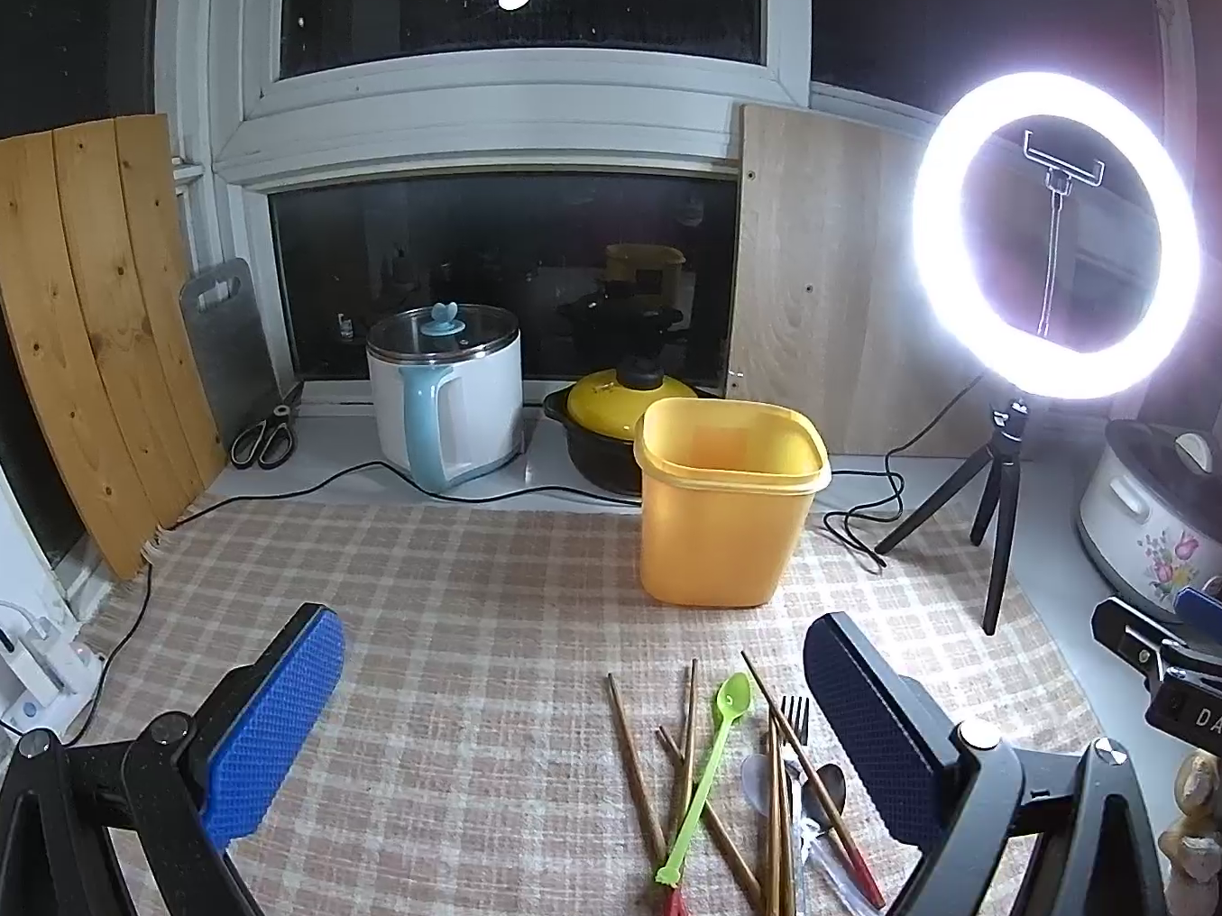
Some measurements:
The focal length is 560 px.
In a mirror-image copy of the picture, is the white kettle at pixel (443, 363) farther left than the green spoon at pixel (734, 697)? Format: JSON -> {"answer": "no"}
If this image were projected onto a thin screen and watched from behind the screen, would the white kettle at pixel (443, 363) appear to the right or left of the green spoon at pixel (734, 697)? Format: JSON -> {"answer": "right"}
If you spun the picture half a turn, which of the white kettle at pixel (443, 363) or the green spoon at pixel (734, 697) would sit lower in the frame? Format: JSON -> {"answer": "the white kettle"}
